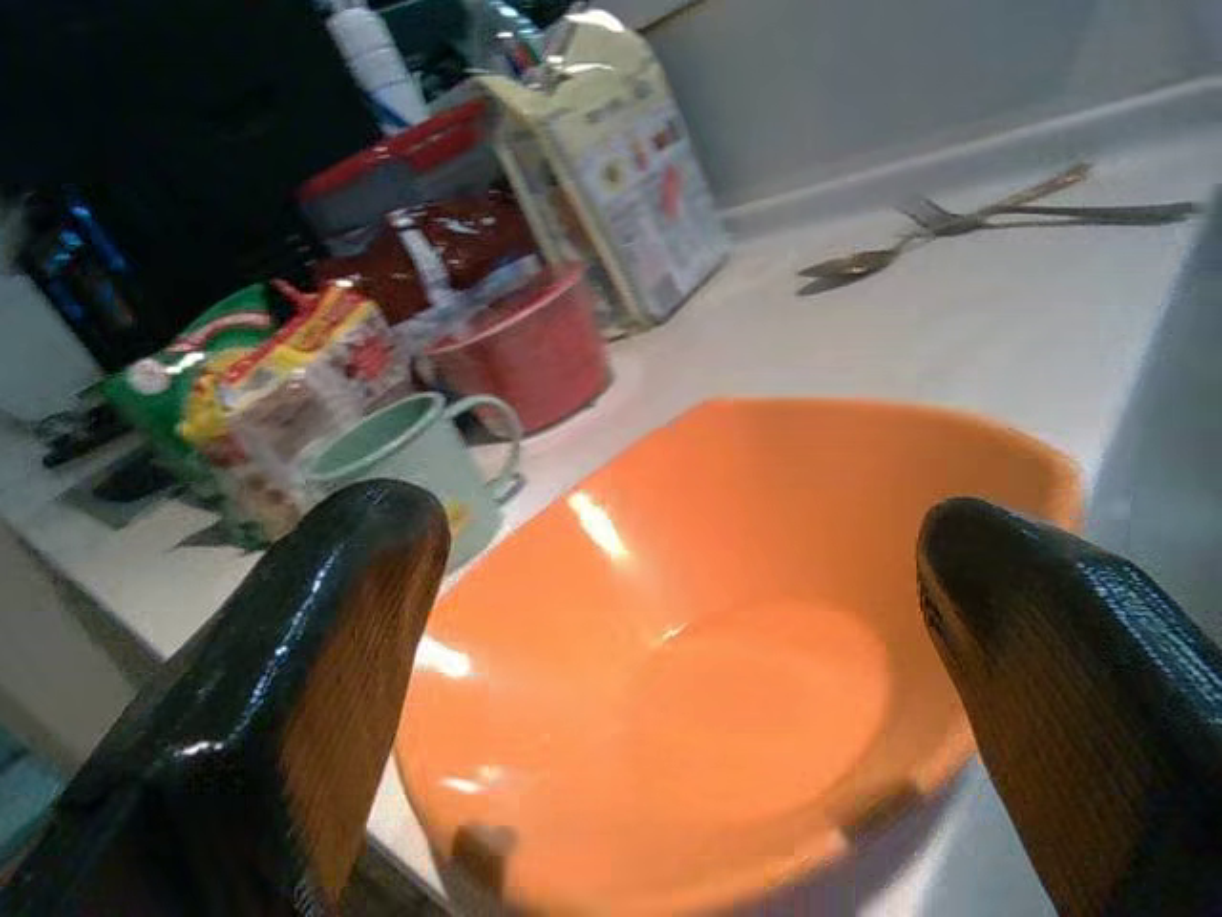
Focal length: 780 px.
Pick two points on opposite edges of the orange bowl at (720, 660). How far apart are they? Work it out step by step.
Real size ≈ 18.3 cm
Edge pixels: (434, 860), (1038, 440)
Size in the image = √((1038 - 434)² + (860 - 440)²) = 736 px
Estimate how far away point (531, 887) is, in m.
0.160
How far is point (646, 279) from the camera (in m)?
0.581
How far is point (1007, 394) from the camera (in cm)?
32.5
